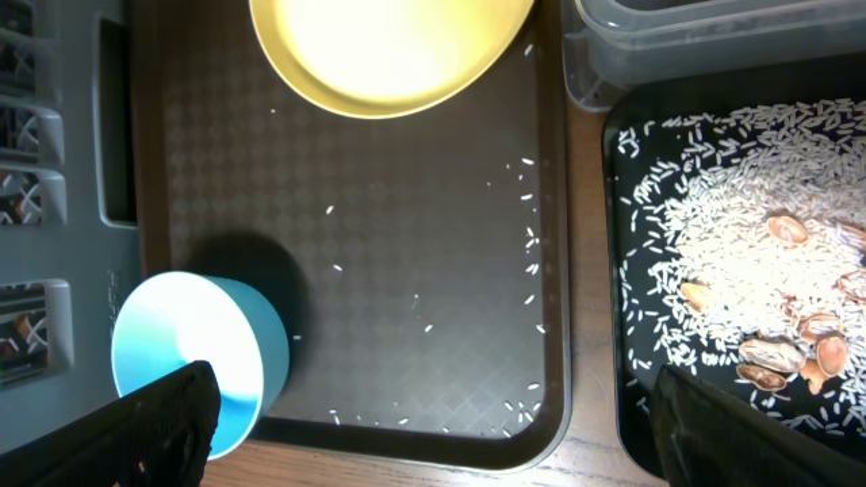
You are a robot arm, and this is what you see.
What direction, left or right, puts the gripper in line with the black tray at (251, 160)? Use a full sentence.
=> Relative to my fingers, the black tray at (251, 160) is on my left.
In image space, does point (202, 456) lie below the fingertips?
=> Yes.
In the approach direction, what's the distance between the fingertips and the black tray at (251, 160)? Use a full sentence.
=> For the fingertips to be even with the black tray at (251, 160), the arm must advance 9.0 in.
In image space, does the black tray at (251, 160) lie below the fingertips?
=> No.
